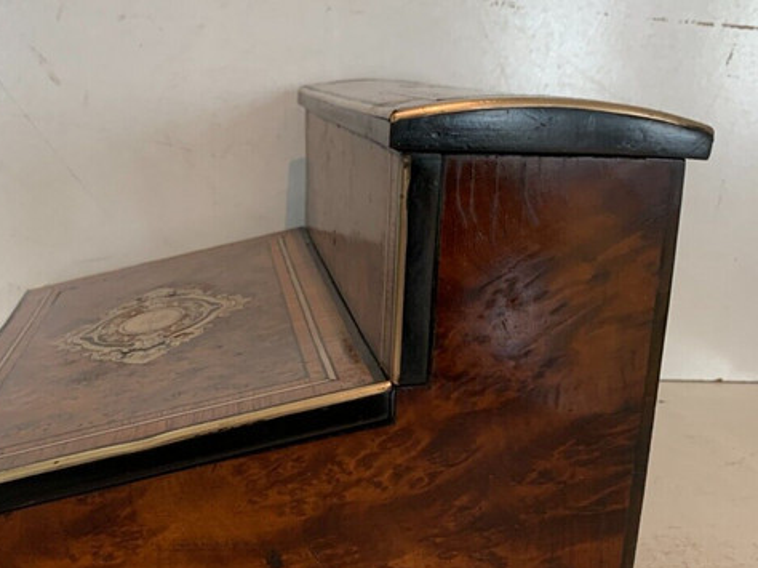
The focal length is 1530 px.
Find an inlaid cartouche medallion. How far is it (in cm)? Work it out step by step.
Position in the image: (151, 325)
Edges: (59, 348), (247, 298)
Apparent size = √((247 - 59)² + (348 - 298)²) = 195 px
Physical size ≈ 9.5 cm
Distance from the camera = focal length · physical size / apparent size = 1530 · 9.5 / 195 = 74.5 cm
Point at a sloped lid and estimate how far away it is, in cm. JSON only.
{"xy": [136, 384], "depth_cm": 65.5}
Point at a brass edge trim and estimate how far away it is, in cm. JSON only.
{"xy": [115, 448], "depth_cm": 58.6}
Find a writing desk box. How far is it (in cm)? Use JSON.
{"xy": [315, 415], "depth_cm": 58.5}
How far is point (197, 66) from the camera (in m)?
0.919
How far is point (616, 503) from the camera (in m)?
0.602
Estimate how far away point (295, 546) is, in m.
0.599
